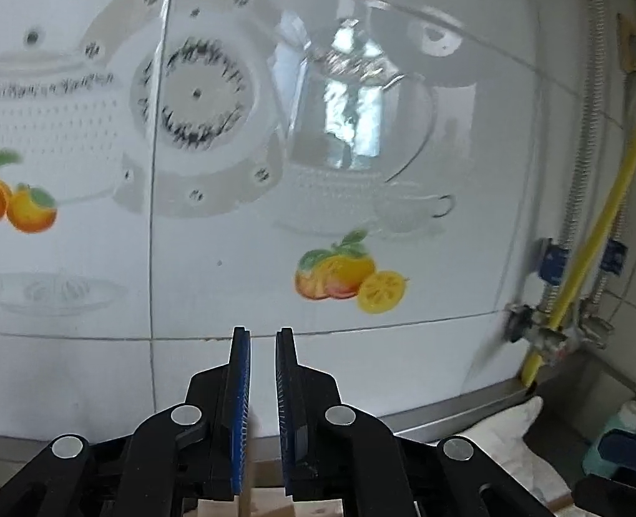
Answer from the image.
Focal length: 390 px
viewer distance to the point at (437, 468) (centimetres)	6.7
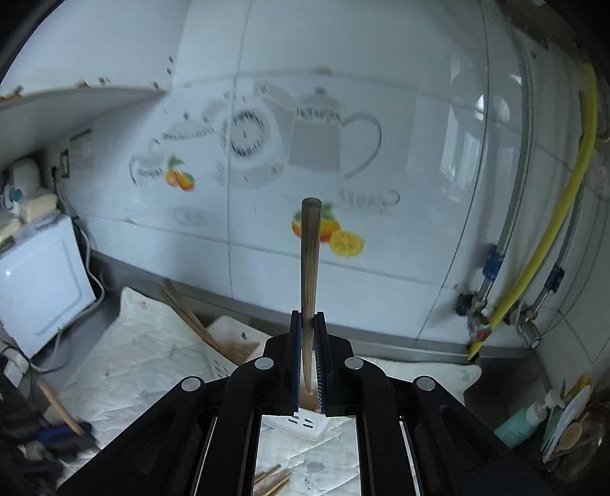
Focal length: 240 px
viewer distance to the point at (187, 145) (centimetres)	29.1
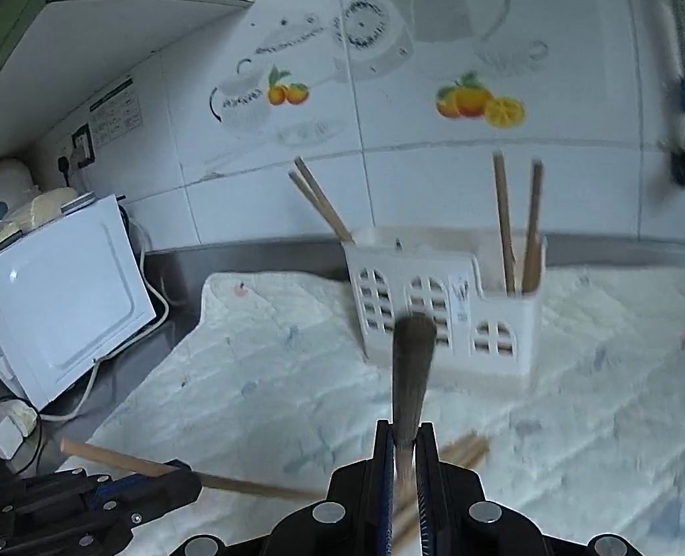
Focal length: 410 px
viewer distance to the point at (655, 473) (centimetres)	22.0
